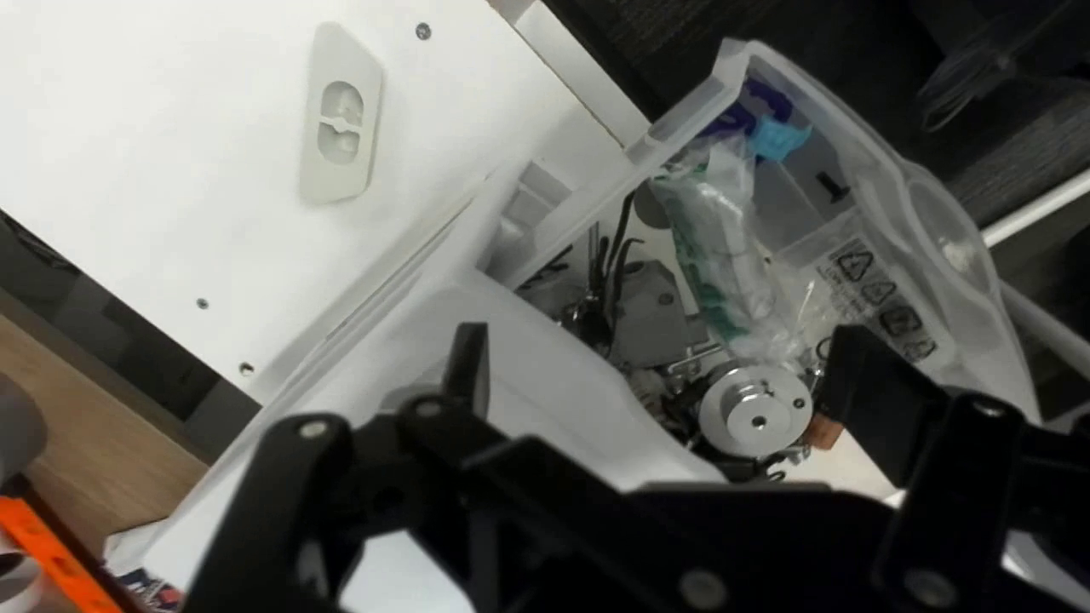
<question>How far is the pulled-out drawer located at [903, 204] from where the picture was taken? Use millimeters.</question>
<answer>About 176 mm</answer>
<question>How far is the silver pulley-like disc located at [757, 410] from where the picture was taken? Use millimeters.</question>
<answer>About 239 mm</answer>
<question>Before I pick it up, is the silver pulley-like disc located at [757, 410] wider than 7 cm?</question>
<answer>No</answer>
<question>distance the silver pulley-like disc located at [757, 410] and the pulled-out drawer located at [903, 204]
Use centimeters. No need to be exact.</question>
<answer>About 10 cm</answer>
